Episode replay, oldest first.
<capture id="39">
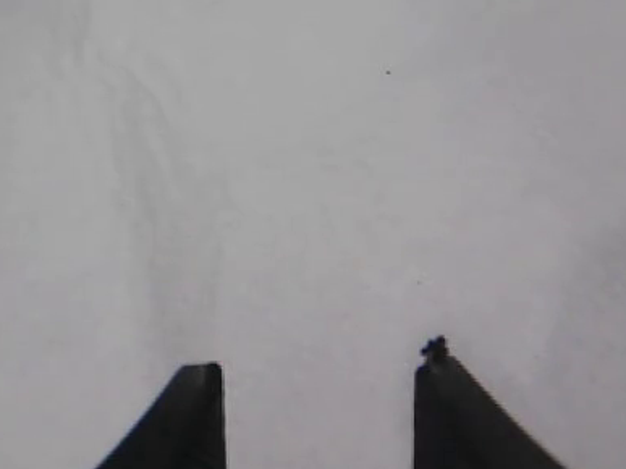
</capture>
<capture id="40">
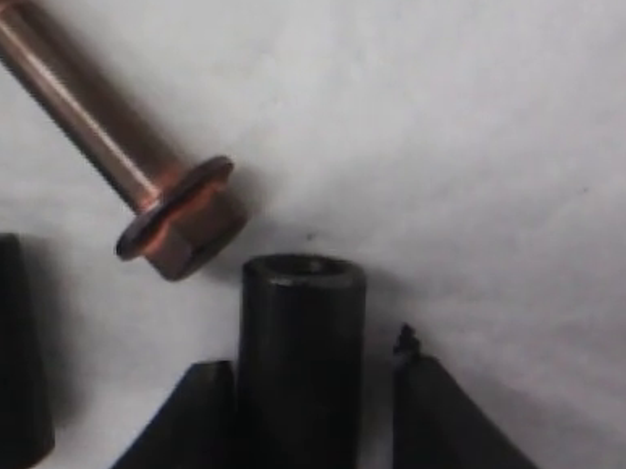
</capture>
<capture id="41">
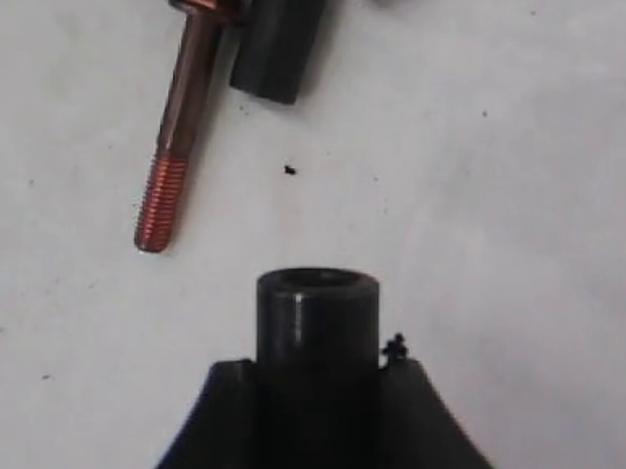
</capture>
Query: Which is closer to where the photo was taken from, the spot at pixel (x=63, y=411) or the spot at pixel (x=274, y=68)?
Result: the spot at pixel (x=274, y=68)
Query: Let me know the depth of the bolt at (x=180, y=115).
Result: about 20.9 cm
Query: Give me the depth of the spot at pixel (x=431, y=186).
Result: about 20.9 cm
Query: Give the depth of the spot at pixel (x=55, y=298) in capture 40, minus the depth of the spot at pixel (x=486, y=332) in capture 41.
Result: -8.8 cm
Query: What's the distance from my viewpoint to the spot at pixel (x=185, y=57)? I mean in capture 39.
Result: about 31.0 cm
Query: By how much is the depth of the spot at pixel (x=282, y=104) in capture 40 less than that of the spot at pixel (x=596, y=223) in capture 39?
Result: 10.6 cm
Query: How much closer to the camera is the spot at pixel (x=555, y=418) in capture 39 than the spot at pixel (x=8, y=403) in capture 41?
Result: 4.2 cm
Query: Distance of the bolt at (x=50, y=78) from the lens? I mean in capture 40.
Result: about 11.0 cm
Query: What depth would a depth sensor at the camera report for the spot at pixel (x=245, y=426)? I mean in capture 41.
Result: about 9.8 cm
